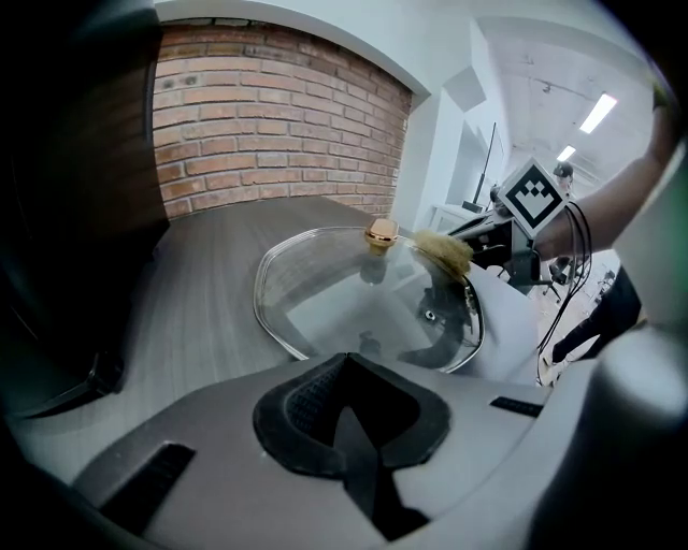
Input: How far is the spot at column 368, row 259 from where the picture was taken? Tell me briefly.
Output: It's about 25.5 cm away.
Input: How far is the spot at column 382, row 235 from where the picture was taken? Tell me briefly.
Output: Estimated at 16.2 cm.
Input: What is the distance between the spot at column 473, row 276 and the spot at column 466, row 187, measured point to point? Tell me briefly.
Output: Estimated: 183.9 cm.
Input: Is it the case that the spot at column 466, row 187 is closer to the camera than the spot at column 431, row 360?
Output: No.
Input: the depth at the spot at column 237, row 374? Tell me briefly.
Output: Looks like 10.0 cm.
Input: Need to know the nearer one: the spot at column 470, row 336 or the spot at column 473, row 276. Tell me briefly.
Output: The spot at column 470, row 336 is closer.
